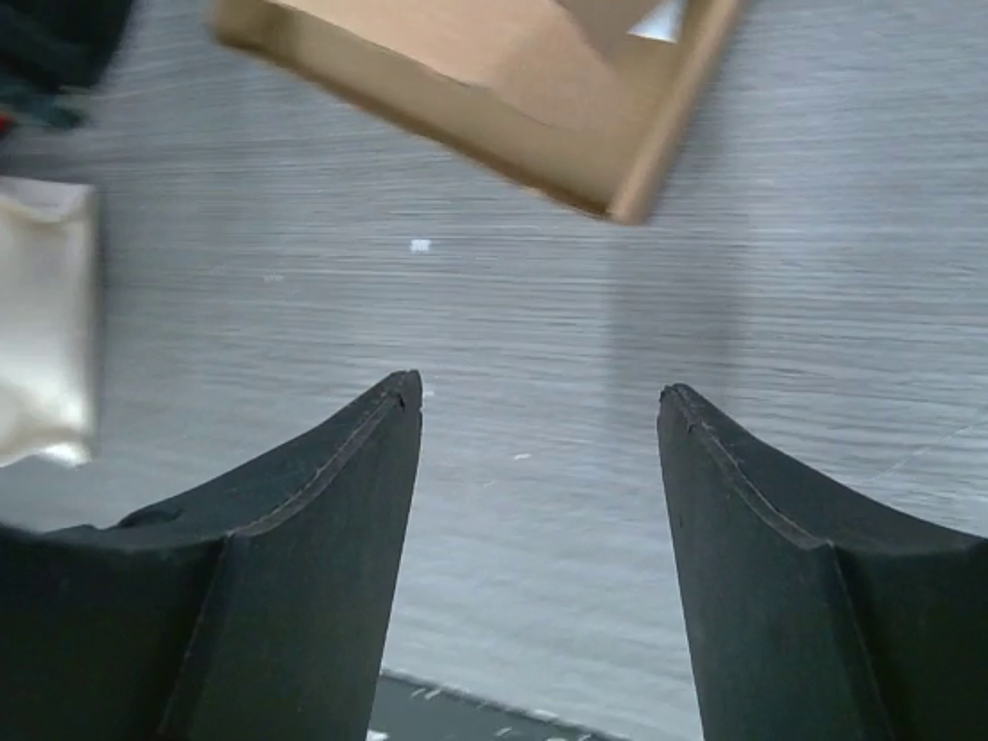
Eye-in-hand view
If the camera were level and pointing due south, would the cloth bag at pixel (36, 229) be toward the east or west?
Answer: east
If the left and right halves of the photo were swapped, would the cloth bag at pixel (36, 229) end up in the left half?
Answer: no
